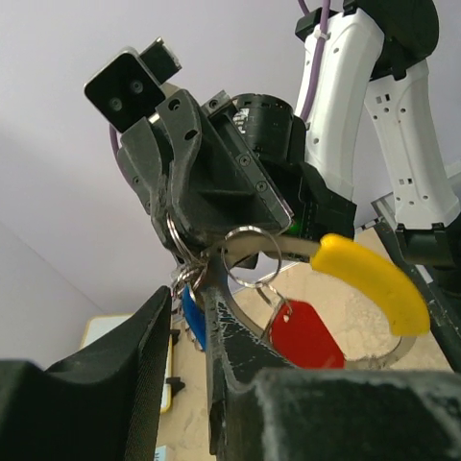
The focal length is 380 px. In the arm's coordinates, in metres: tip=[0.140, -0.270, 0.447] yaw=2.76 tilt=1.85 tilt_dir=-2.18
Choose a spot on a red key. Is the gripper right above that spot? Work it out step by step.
Red key: at (299, 335)
Spot straight below the gripper: (188, 296)
Offset right in the picture ≈ 0.026 m
Offset up in the picture ≈ -0.007 m
Picture right, in the arm's axes = (cos(yaw), sin(yaw)) = (cos(2.76), sin(2.76)) = (-0.928, 0.372)
Picture up, in the arm's axes = (-sin(yaw), cos(yaw)) = (-0.372, -0.928)
Move = offset right × picture right + offset up × picture up = 0.026 × (-0.928, 0.372) + (-0.007) × (-0.372, -0.928) = (-0.022, 0.016) m
Goal = tip + move = (0.140, -0.270) + (-0.022, 0.016) = (0.118, -0.254) m
Distance to move = √((-0.022)² + 0.016²) = 0.027 m
Lined up (within 0.02 m)? 0.027 ≥ 0.02, so no
